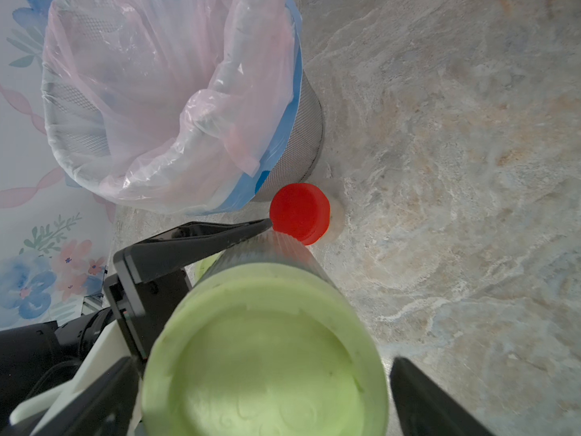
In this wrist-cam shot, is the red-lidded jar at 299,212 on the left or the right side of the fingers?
With the gripper as reference, the red-lidded jar at 299,212 sits to the right.
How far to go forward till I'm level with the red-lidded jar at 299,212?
Along the tool axis, the red-lidded jar at 299,212 sits beyond the tool tip by 22 cm.
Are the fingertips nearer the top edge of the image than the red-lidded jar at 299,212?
No.
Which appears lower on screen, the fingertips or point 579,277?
In the frame, the fingertips appear lower than point 579,277.
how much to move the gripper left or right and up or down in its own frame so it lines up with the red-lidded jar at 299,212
The in-plane displacement from the gripper axis to the red-lidded jar at 299,212 amounts to 3 cm right and 5 cm down.
